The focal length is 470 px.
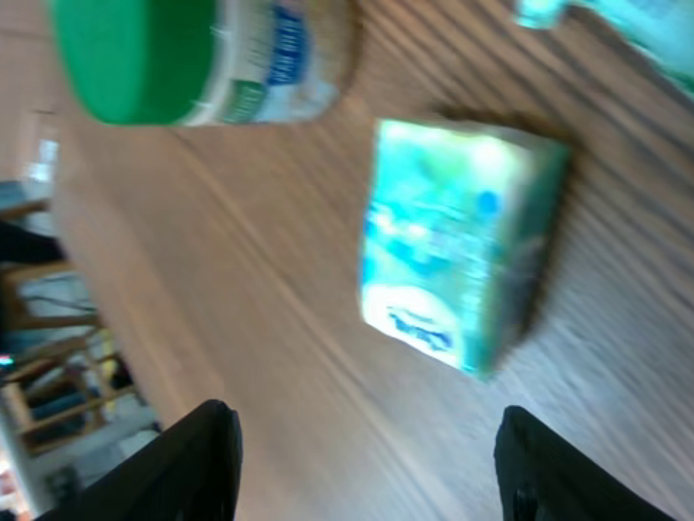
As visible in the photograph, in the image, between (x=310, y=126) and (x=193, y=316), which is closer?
(x=310, y=126)

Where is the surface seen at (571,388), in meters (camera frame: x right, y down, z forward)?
(0.074, 0.042, 0.151)

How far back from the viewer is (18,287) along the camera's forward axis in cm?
136.2

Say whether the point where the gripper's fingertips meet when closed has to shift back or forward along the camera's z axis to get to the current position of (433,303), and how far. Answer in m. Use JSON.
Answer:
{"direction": "forward", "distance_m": 0.052}

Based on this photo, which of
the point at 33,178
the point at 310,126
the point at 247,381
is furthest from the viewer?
the point at 33,178

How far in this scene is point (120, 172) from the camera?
0.352m

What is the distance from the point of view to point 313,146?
208 mm

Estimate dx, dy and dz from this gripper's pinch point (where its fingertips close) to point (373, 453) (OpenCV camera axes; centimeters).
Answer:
(1.1, 6.1, 13.5)

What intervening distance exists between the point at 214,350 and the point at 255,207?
0.121 meters

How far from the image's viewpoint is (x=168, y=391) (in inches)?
15.53

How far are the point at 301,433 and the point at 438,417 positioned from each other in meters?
0.105

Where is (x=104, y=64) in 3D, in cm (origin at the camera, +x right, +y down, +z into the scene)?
(-7.1, -5.8, 14.0)

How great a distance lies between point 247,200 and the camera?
25.1 centimetres

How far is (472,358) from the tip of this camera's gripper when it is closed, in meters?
0.060

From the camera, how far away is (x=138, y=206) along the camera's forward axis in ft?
1.136

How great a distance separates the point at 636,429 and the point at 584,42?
11.5cm

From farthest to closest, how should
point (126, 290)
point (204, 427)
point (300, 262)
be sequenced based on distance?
point (126, 290), point (300, 262), point (204, 427)

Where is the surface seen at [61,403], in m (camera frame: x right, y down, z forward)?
(-1.250, 0.624, 2.088)

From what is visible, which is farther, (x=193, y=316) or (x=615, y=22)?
(x=193, y=316)

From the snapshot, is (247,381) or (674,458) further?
(247,381)

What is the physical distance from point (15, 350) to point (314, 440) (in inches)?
55.01

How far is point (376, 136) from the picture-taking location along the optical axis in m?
0.182

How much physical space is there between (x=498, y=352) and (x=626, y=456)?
0.053 meters

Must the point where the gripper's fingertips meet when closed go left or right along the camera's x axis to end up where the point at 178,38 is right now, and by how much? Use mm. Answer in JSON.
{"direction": "left", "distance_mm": 49}

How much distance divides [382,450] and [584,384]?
110 mm

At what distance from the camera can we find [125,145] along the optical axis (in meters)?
0.337

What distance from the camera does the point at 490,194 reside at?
126mm
